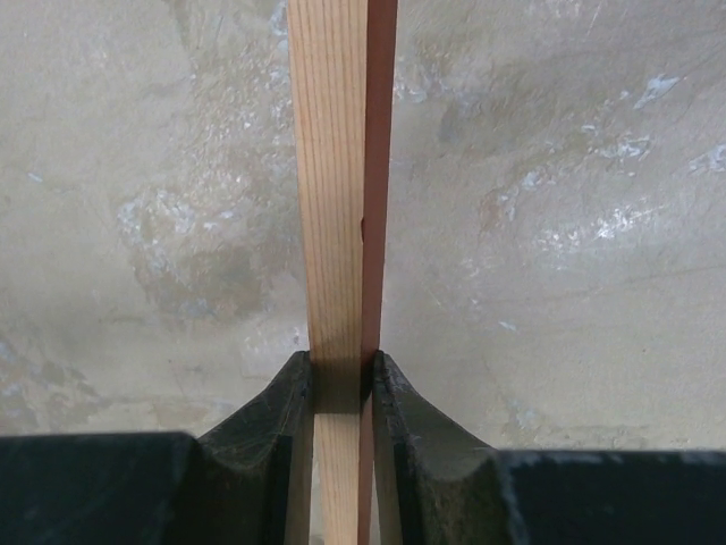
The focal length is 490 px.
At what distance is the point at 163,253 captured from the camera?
26.2cm

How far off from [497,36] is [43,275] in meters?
0.28

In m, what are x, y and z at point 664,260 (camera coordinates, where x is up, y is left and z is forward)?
(0.005, -0.127, 0.209)

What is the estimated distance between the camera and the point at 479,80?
0.643ft

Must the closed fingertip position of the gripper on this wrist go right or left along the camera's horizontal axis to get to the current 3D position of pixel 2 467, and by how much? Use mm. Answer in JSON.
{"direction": "left", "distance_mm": 18}

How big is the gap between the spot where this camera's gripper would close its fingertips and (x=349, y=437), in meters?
0.02

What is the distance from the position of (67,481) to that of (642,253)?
22.6 cm

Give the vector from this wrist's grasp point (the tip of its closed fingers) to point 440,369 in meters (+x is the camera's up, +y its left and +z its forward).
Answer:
(-0.022, -0.045, 0.106)

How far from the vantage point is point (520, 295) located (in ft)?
0.75

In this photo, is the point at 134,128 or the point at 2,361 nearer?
the point at 134,128

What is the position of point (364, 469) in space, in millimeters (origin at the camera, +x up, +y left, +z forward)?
(-58, 0, 145)

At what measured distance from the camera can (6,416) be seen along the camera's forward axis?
1.153 feet

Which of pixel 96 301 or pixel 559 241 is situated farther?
pixel 96 301

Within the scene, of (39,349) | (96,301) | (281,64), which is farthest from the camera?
(39,349)

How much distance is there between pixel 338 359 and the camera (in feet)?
0.42

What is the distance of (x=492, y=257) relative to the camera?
0.22 m

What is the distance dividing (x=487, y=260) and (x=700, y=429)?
133 millimetres

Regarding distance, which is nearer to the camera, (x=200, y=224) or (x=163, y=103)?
(x=163, y=103)

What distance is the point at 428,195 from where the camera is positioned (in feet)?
0.72

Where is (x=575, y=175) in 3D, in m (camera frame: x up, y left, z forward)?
(0.040, -0.087, 0.203)

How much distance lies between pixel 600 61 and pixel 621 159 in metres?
0.04

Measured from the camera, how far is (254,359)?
27.8cm

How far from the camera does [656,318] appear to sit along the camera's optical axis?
21.9cm

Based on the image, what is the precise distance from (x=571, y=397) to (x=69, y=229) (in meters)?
0.28

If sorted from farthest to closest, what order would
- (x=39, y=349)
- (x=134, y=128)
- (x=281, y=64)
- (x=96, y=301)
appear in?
(x=39, y=349) > (x=96, y=301) > (x=134, y=128) > (x=281, y=64)

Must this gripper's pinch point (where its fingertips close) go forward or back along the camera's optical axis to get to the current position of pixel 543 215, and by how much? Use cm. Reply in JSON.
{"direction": "forward", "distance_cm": 6.4}

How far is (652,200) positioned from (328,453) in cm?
16.2
